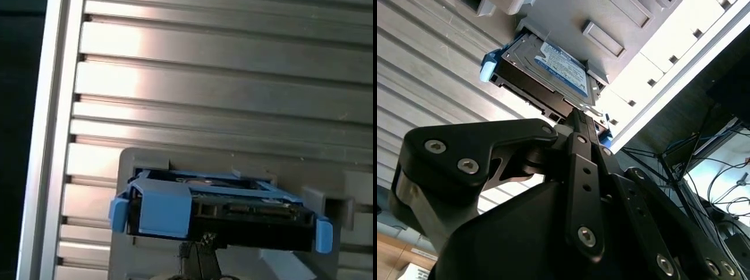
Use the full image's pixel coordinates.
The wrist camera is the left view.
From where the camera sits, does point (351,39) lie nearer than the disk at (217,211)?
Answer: nope
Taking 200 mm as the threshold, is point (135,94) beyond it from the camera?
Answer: yep
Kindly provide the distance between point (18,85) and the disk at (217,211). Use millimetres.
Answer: 1083
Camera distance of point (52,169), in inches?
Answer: 13.3
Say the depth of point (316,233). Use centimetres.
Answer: 18.9
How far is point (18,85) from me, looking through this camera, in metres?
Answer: 1.099
